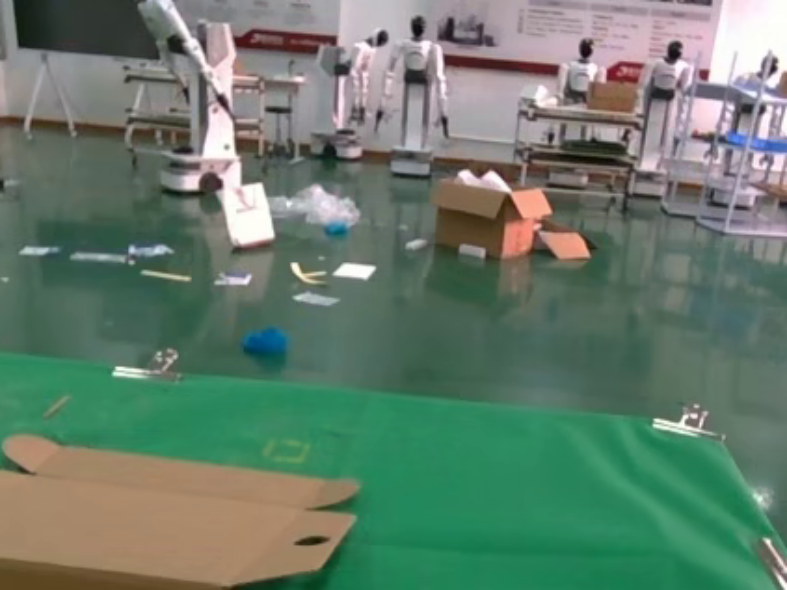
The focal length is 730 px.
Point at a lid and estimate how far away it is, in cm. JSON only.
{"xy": [40, 456], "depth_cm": 61.8}
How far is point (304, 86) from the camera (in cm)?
689.2
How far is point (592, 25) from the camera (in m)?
6.400
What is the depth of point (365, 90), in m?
6.900
